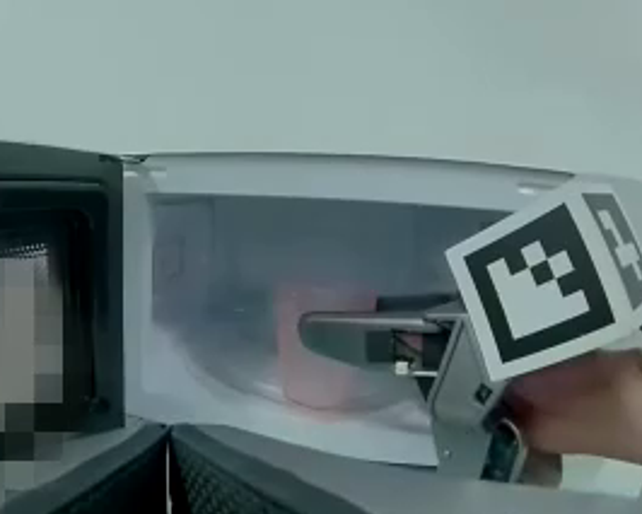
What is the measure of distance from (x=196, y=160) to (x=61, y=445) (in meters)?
0.239

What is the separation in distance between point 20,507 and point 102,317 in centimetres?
21.0

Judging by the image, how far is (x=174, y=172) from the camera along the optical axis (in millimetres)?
249

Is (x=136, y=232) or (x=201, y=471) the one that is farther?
(x=136, y=232)

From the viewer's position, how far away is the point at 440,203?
26.4 centimetres

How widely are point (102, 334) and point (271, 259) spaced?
309 millimetres

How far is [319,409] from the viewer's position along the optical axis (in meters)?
0.314

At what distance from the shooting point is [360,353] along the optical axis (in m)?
0.220

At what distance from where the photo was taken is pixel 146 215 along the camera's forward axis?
25.5cm

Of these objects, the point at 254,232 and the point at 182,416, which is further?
the point at 254,232

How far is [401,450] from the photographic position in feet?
0.978

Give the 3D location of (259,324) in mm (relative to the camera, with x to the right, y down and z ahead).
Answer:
(-78, 91, 486)

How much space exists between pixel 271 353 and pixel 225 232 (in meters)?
0.190

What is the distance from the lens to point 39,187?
0.155m

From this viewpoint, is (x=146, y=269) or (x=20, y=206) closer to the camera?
(x=20, y=206)

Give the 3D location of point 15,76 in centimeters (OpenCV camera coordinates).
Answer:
(-79.5, -53.2, 69.5)

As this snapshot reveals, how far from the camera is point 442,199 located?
10.39 inches

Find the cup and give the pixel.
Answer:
(300, 380)
